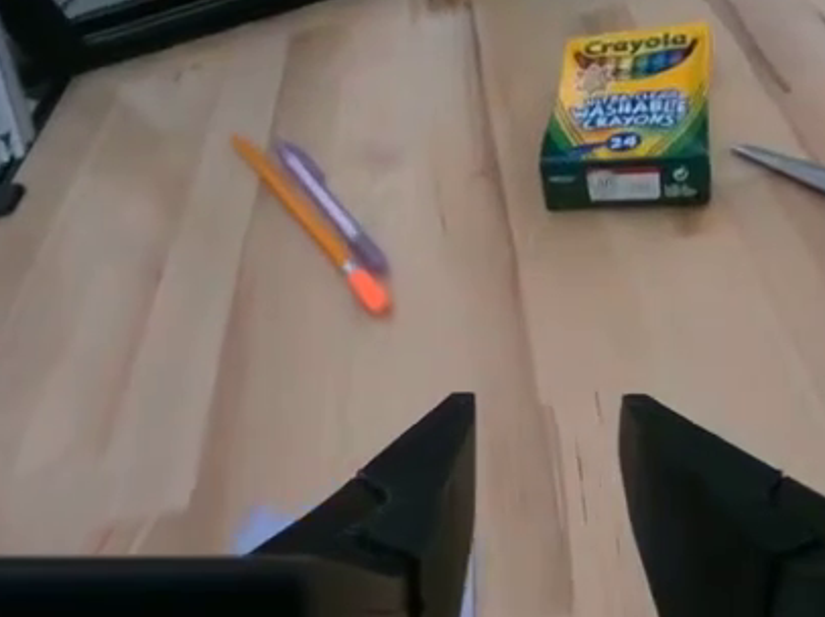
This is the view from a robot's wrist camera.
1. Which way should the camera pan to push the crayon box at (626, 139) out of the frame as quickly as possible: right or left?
Left
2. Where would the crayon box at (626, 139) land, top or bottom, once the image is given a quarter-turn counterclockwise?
Top
